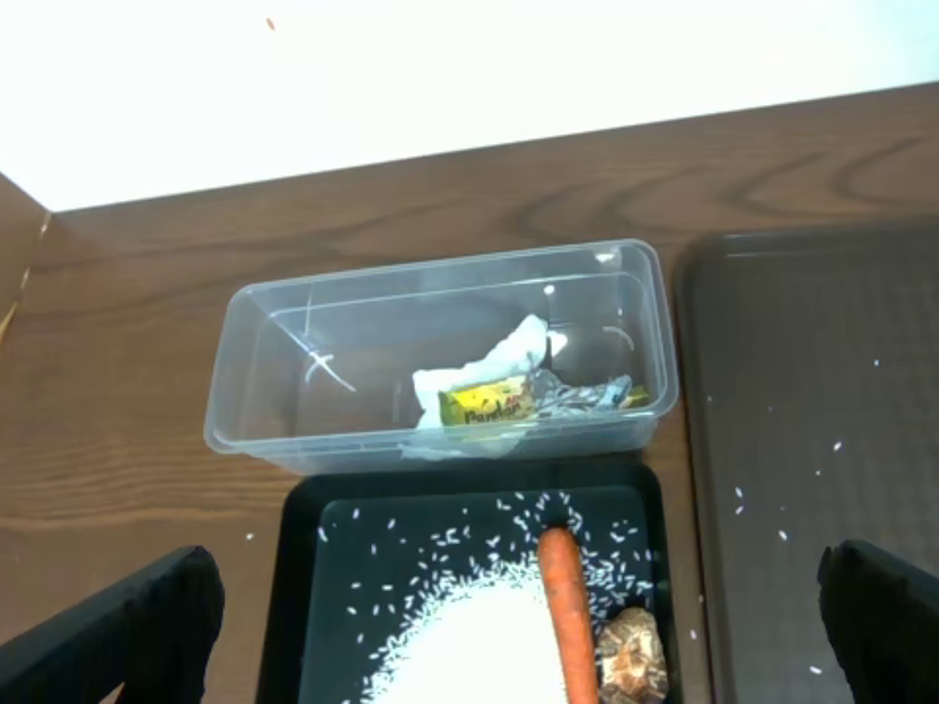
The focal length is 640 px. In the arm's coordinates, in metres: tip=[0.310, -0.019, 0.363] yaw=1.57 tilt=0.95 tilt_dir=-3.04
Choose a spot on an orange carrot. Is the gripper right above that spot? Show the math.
Orange carrot: pixel (558, 546)
Going straight down, the gripper lands at: (590, 659)
Gap right in the picture ~ -0.019 m
Gap up in the picture ~ 0.069 m
Picture right, in the arm's axes = (cos(yaw), sin(yaw)) = (cos(1.57), sin(1.57)) = (0.001, 1.000)
Picture up, in the arm's axes = (-sin(yaw), cos(yaw)) = (-1.000, 0.001)
Move = gap right * picture right + gap up * picture up = -0.019 * (0.001, 1.000) + 0.069 * (-1.000, 0.001) = (-0.069, -0.019) m
New position = tip + move = (0.310, -0.019) + (-0.069, -0.019) = (0.241, -0.038) m
Distance to move = sqrt((-0.069)**2 + (-0.019)**2) = 0.072 m
Lined up (within 0.02 m)? 0.072 >= 0.02, so no
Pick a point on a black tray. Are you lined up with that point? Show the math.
Black tray: pixel (313, 667)
Going straight down, the gripper lands at: (590, 659)
Gap right in the picture ~ -0.193 m
Gap up in the picture ~ -0.006 m
Picture right, in the arm's axes = (cos(yaw), sin(yaw)) = (cos(1.57), sin(1.57)) = (0.001, 1.000)
Picture up, in the arm's axes = (-sin(yaw), cos(yaw)) = (-1.000, 0.001)
Move = gap right * picture right + gap up * picture up = -0.193 * (0.001, 1.000) + (-0.006) * (-1.000, 0.001) = (0.006, -0.193) m
New position = tip + move = (0.310, -0.019) + (0.006, -0.193) = (0.316, -0.212) m
Distance to move = sqrt(0.006**2 + (-0.193)**2) = 0.193 m
Lined up (within 0.02 m)? 0.193 >= 0.02, so no
